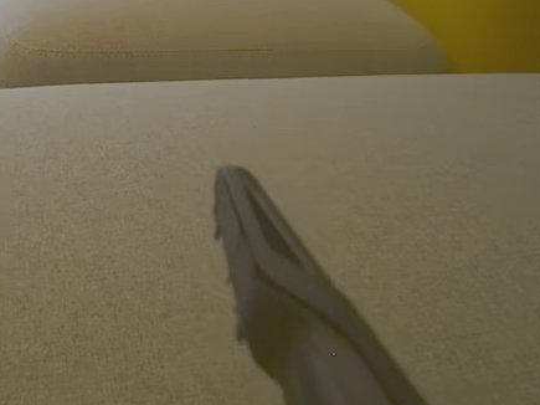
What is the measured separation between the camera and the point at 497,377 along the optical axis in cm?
29.7

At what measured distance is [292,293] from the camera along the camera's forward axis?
0.082m

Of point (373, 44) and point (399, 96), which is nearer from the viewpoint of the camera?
point (399, 96)

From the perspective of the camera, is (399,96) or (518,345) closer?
(518,345)

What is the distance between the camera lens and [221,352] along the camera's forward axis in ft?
0.900

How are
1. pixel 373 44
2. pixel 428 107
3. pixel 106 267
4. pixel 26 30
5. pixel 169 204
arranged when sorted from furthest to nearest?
1. pixel 373 44
2. pixel 26 30
3. pixel 428 107
4. pixel 169 204
5. pixel 106 267

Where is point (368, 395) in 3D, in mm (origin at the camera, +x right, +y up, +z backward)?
(9, -19, -71)

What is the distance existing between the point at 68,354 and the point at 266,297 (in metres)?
0.196

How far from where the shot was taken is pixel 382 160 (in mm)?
420

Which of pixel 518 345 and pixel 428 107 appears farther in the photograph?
pixel 428 107

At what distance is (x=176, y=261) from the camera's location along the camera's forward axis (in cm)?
30.9

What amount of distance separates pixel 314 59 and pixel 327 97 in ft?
0.916

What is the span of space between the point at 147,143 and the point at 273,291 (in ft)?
1.056

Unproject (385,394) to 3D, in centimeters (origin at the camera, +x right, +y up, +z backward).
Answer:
(1.1, -1.9, -7.1)

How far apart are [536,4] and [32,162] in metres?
0.601

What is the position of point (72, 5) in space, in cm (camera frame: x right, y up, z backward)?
(-22.8, 23.2, -68.6)

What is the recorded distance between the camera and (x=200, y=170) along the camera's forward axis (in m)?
0.376

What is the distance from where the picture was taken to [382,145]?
0.434 metres

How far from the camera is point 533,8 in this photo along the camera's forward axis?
737 mm

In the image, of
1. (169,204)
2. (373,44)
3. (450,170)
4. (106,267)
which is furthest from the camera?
(373,44)

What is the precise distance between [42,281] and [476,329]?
19.3 centimetres

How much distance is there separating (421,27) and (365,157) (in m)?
0.449

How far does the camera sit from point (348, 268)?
329 millimetres
